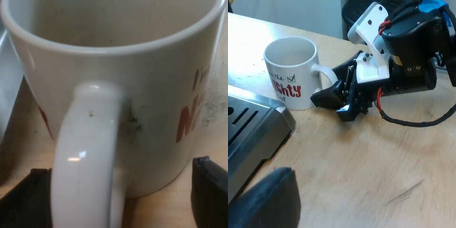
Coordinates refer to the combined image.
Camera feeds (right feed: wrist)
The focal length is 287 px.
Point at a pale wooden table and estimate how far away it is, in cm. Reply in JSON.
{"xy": [378, 166], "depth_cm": 42.3}
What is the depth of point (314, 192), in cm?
39.2
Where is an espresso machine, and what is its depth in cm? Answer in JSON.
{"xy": [255, 133], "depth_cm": 38.3}
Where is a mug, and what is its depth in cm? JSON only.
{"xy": [288, 71], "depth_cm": 42.4}
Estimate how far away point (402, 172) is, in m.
0.418
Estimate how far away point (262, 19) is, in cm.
153.2
